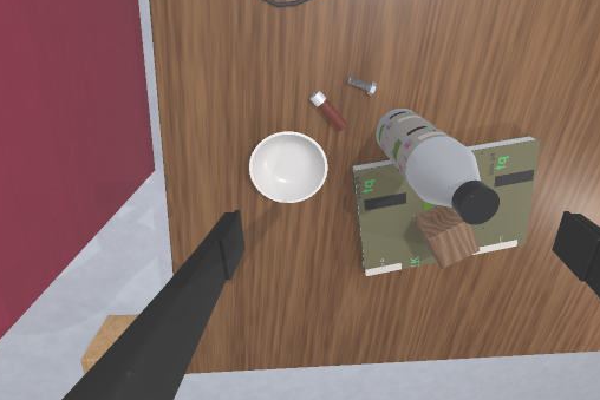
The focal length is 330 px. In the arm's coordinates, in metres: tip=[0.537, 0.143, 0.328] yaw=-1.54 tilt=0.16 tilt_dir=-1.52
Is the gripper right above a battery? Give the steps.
Battery: at (328, 110)
Spot straight below the gripper: (319, 86)
Error right in the picture ≈ 0.008 m
Error up in the picture ≈ -0.024 m
Picture right, in the arm's axes = (cos(yaw), sin(yaw)) = (cos(-1.54), sin(-1.54)) = (0.031, -1.000)
Picture up, in the arm's axes = (-sin(yaw), cos(yaw)) = (1.000, 0.031)
Move = error right × picture right + error up × picture up = 0.008 × (0.031, -1.000) + (-0.024) × (1.000, 0.031) = (-0.024, -0.009) m
New position = tip + move = (0.537, 0.143) + (-0.024, -0.009) = (0.513, 0.134) m
Length of the move = √((-0.024)² + (-0.009)²) = 0.026 m
Lined up (within 0.02 m)? 0.026 ≥ 0.02, so no
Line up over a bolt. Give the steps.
Bolt: at (363, 85)
Spot straight below the gripper: (319, 86)
Error right in the picture ≈ 0.048 m
Error up in the picture ≈ 0.002 m
Picture right, in the arm's axes = (cos(yaw), sin(yaw)) = (cos(-1.54), sin(-1.54)) = (0.031, -1.000)
Picture up, in the arm's axes = (-sin(yaw), cos(yaw)) = (1.000, 0.031)
Move = error right × picture right + error up × picture up = 0.048 × (0.031, -1.000) + 0.002 × (1.000, 0.031) = (0.003, -0.048) m
New position = tip + move = (0.537, 0.143) + (0.003, -0.048) = (0.540, 0.095) m
Length of the move = √(0.003² + (-0.048)²) = 0.048 m
Lined up before the move (within 0.02 m)? 0.048 ≥ 0.02, so no
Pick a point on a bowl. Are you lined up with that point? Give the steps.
Bowl: at (288, 166)
Spot straight below the gripper: (319, 86)
Error right in the picture ≈ -0.039 m
Error up in the picture ≈ -0.093 m
Picture right, in the arm's axes = (cos(yaw), sin(yaw)) = (cos(-1.54), sin(-1.54)) = (0.031, -1.000)
Picture up, in the arm's axes = (-sin(yaw), cos(yaw)) = (1.000, 0.031)
Move = error right × picture right + error up × picture up = -0.039 × (0.031, -1.000) + (-0.093) × (1.000, 0.031) = (-0.094, 0.036) m
New position = tip + move = (0.537, 0.143) + (-0.094, 0.036) = (0.443, 0.179) m
Length of the move = √((-0.094)² + 0.036²) = 0.101 m
Lined up (within 0.02 m)? 0.101 ≥ 0.02, so no
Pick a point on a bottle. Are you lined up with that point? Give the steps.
Bottle: at (436, 165)
Spot straight below the gripper: (319, 86)
Error right in the picture ≈ 0.080 m
Error up in the picture ≈ -0.041 m
Picture right, in the arm's axes = (cos(yaw), sin(yaw)) = (cos(-1.54), sin(-1.54)) = (0.031, -1.000)
Picture up, in the arm's axes = (-sin(yaw), cos(yaw)) = (1.000, 0.031)
Move = error right × picture right + error up × picture up = 0.080 × (0.031, -1.000) + (-0.041) × (1.000, 0.031) = (-0.039, -0.081) m
New position = tip + move = (0.537, 0.143) + (-0.039, -0.081) = (0.498, 0.062) m
Length of the move = √((-0.039)² + (-0.081)²) = 0.090 m
Lined up (within 0.02 m)? 0.090 ≥ 0.02, so no
